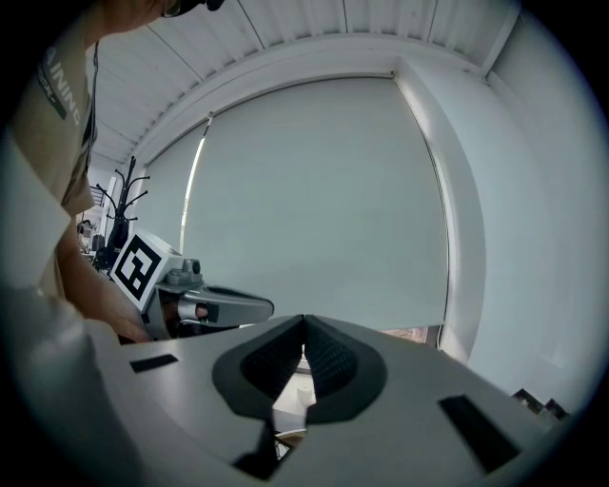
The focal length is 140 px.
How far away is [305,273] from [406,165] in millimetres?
772

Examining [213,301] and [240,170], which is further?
[240,170]

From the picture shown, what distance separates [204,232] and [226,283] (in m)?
0.400

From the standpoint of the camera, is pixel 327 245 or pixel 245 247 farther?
pixel 245 247

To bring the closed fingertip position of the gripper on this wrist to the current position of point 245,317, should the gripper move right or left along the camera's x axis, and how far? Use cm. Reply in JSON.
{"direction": "left", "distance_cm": 6.1}

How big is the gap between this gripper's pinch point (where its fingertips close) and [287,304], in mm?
644

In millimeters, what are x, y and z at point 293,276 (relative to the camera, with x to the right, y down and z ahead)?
(-59, 166, 696)

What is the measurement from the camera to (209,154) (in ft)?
3.144

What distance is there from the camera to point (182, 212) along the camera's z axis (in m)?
0.965

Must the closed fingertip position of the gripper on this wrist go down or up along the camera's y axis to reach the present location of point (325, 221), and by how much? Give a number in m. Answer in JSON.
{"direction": "up", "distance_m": 0.158}

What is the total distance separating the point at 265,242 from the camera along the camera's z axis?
0.751 metres

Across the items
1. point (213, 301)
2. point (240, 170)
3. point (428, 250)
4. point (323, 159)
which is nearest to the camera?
point (213, 301)

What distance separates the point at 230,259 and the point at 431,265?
1.071 m

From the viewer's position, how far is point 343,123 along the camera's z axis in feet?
2.344

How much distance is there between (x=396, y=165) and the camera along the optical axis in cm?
62.7

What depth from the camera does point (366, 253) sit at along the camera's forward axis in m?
0.627

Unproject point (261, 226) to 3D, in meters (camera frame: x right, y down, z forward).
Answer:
(-0.243, -0.088, 0.765)

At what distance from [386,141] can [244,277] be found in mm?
1118

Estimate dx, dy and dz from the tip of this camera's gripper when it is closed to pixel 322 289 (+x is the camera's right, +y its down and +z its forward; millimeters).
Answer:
(86, 169, 551)

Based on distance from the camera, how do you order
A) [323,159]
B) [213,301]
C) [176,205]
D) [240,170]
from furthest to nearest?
[176,205] > [240,170] > [323,159] > [213,301]

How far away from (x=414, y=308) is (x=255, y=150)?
1290 mm

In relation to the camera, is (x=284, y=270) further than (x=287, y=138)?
No

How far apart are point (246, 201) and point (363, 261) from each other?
72.3cm

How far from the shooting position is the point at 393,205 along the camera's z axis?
61.7 cm

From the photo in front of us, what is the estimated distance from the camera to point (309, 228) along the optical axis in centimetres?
70.0

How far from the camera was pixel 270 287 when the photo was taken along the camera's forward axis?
2.361ft

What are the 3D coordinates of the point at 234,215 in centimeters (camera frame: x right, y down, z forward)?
(-43.3, -16.8, 81.8)
